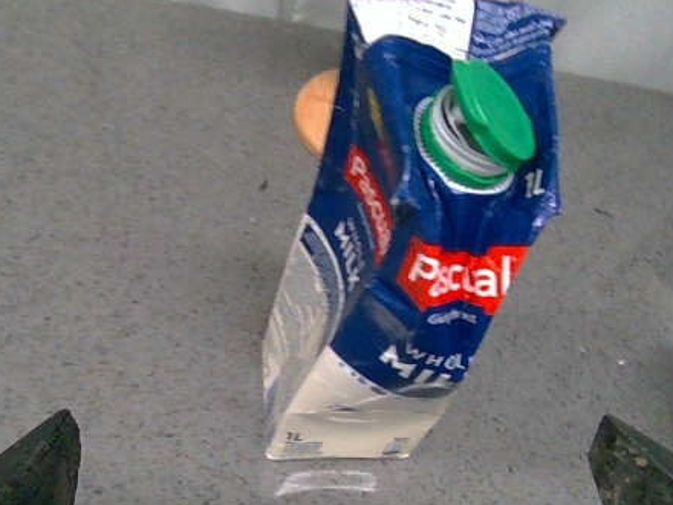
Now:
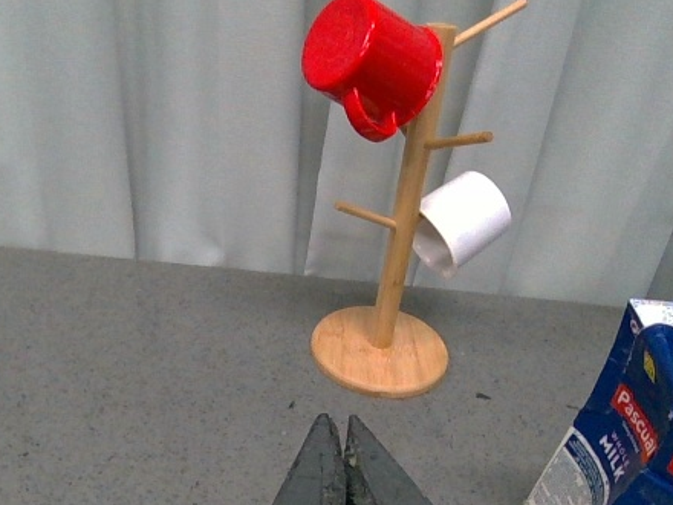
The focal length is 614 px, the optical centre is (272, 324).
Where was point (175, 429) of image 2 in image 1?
[115, 207]
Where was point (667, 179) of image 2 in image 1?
out of view
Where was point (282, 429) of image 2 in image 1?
[249, 214]
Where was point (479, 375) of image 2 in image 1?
hidden
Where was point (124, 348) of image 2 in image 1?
[55, 99]
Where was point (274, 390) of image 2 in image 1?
[243, 166]
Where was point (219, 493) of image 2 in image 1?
[166, 289]
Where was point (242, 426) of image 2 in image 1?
[200, 208]
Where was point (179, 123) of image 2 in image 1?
out of view
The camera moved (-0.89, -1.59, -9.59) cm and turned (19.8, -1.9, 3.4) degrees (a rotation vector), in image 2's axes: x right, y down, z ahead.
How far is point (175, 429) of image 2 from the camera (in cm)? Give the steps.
Same point in image 1: (115, 207)
Lens distortion: small
Without the rotation = (115, 207) rotated by (-19.8, 1.9, -3.4) degrees = (137, 430)
Disparity in x = 137 - 175 = -38 px
Pixels from centre = 137 - 272 = -135 px
Depth = (focal length * move right - pixels from centre * move ahead) / disparity = (614 * (-0.89) - (-135) * (-9.59)) / (-38) = (-546.46 - 1294.65) / (-38) = -1841.11 / (-38) = 48.5 cm
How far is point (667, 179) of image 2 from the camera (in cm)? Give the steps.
Same point in image 1: out of view, so can't triangulate
Estimated depth ~ 61.3 cm
